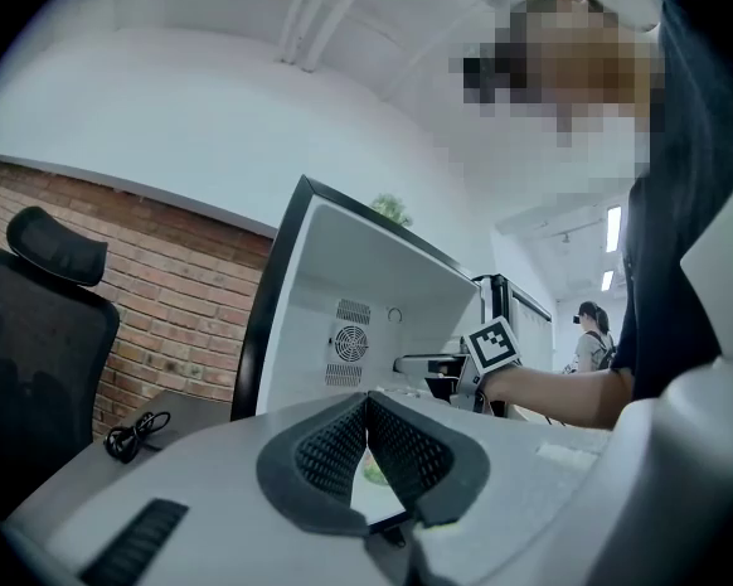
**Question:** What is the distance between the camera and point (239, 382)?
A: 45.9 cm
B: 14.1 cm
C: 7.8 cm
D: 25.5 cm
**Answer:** B

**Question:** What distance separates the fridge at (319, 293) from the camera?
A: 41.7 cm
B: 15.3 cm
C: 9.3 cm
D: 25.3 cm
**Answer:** A

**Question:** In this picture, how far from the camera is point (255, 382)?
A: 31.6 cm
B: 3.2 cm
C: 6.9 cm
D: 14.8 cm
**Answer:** D

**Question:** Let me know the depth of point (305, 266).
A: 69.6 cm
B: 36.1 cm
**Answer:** B

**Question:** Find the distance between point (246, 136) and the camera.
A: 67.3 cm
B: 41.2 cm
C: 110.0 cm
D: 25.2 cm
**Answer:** A

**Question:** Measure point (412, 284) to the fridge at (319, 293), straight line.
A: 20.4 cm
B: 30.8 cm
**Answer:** A

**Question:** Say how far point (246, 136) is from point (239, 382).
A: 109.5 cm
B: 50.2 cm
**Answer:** A

